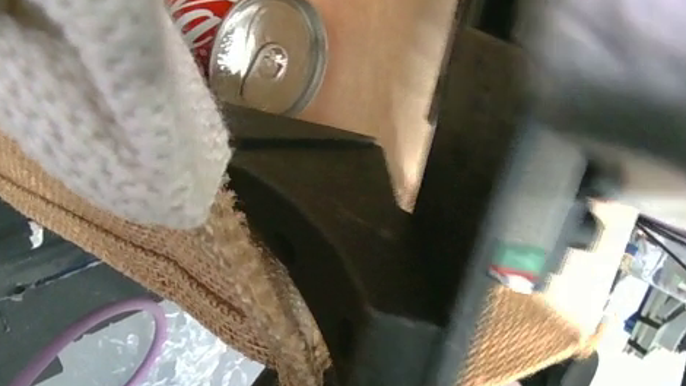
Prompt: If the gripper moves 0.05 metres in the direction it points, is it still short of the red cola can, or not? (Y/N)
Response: Y.

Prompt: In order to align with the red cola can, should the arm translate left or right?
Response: left

